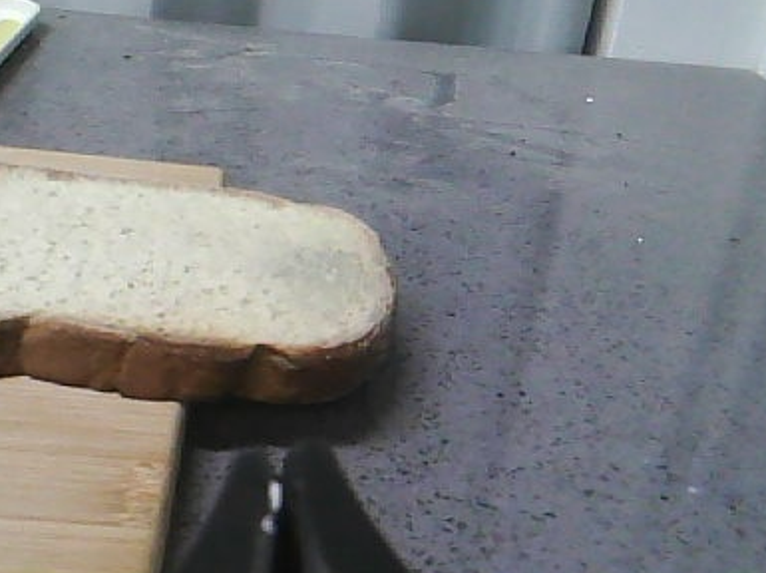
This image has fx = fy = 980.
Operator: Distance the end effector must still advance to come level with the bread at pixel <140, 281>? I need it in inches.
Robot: 6 inches.
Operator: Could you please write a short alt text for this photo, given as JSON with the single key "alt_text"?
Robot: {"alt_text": "A slice of bread resting on a wooden board and overhanging its edge, on a speckled grey countertop"}
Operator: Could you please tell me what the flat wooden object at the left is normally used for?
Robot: It is normally used as a surface for cutting or preparing food.
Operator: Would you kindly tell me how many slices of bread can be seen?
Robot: One slice
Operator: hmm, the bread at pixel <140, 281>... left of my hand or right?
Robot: Left.
